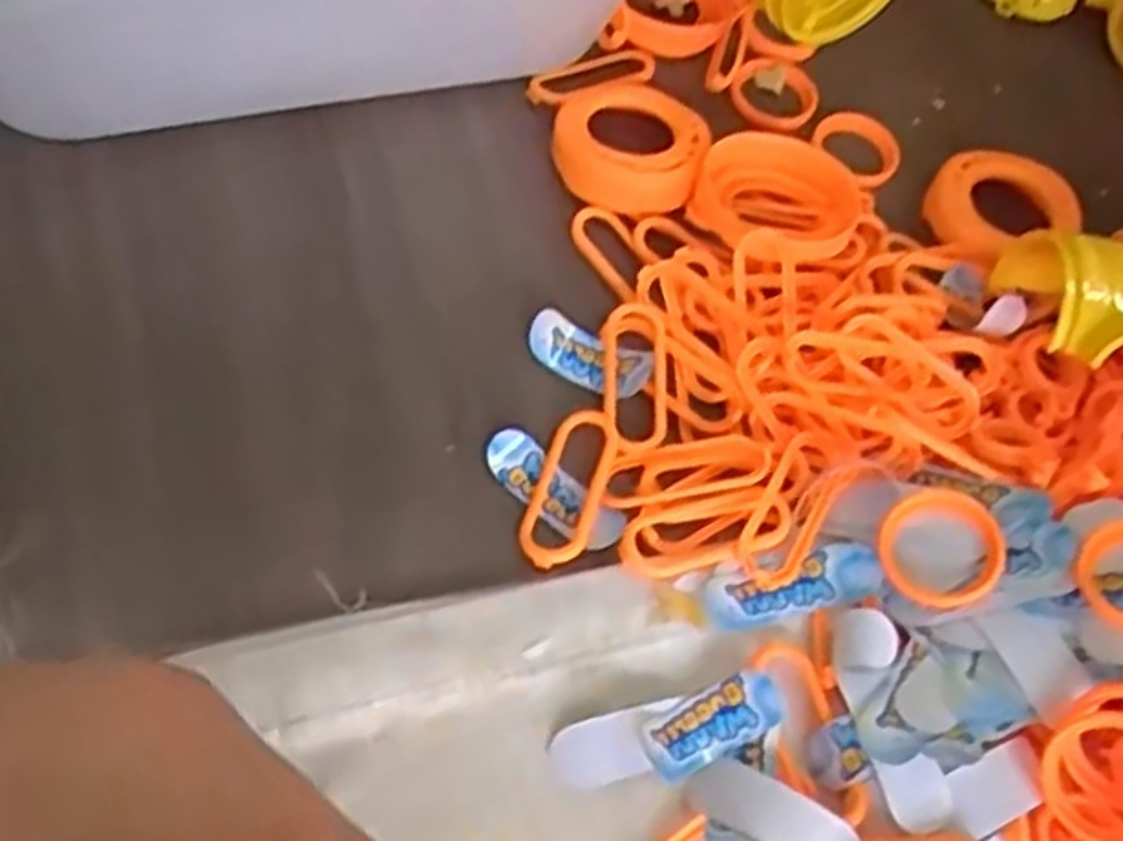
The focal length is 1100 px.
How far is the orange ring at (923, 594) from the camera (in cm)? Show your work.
Endpoints: (876, 548), (1006, 548)
Physical size ≈ 3.8 cm
Size in the image = 1006 − 876 = 130 px
Depth = focal length × physical size ÷ size in the image = 1100 × 3.8 ÷ 130 = 32.2 cm
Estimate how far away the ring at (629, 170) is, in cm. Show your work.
Endpoints: (550, 145), (710, 145)
Physical size ≈ 5.8 cm
Size in the image = 710 − 550 = 160 px
Depth = focal length × physical size ÷ size in the image = 1100 × 5.8 ÷ 160 = 39.9 cm
